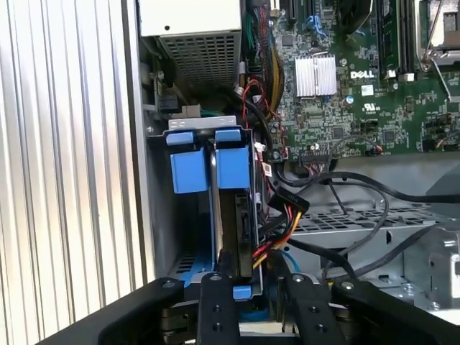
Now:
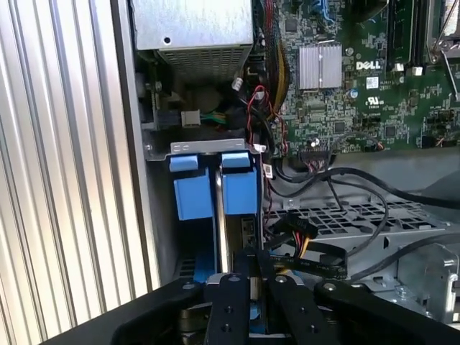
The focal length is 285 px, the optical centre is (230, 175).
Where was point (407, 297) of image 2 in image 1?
[415, 292]
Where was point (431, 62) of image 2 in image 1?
[423, 71]
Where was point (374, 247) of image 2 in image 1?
[377, 243]
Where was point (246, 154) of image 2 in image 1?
[237, 130]
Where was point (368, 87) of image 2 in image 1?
[363, 94]
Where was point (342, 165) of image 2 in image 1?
[343, 170]
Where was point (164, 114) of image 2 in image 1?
[164, 99]
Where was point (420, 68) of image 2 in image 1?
[412, 74]
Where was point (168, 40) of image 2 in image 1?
[168, 28]
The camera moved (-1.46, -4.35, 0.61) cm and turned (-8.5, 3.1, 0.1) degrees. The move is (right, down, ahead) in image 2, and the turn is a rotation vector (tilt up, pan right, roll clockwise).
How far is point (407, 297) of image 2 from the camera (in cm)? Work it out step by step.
Match in image 1: (415, 292)
Lens distortion: small
With the camera's turn undone = (415, 292) rotated by (8.5, -3.1, -0.1) degrees = (386, 242)
Parallax in y = 242 − 297 = -55 px
Pixels from centre = 242 − 175 = 67 px
Depth = (focal length × move down − pixels from centre × move ahead) / parallax = (285 × (-4.35) − 67 × 0.61) / (-55) = (-1239.75 − 40.87) / (-55) = -1280.62 / (-55) = 23.3 cm
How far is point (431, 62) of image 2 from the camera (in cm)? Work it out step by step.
Match in image 1: (423, 71)
Lens distortion: small
With the camera's turn undone = (423, 71) rotated by (8.5, -3.1, -0.1) degrees = (413, 24)
Parallax in y = 24 − 62 = -38 px
Pixels from centre = 24 − 175 = -151 px
Depth = (focal length × move down − pixels from centre × move ahead) / parallax = (285 × (-4.35) − (-151) × 0.61) / (-38) = (-1239.75 − (-92.11)) / (-38) = -1147.64 / (-38) = 30.2 cm
